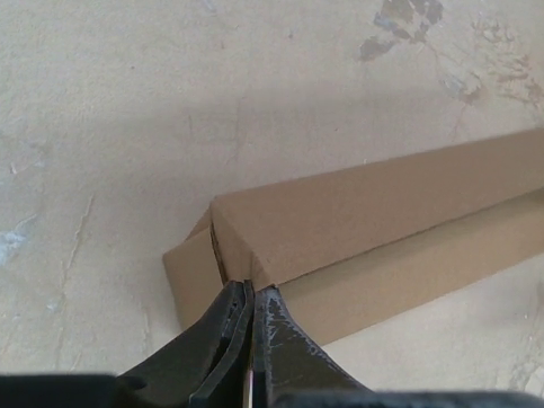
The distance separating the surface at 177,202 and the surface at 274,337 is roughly 0.166 m.
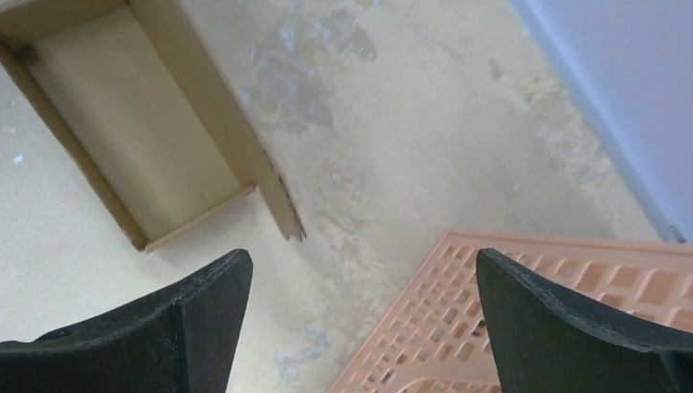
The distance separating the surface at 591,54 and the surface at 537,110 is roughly 0.093 m.
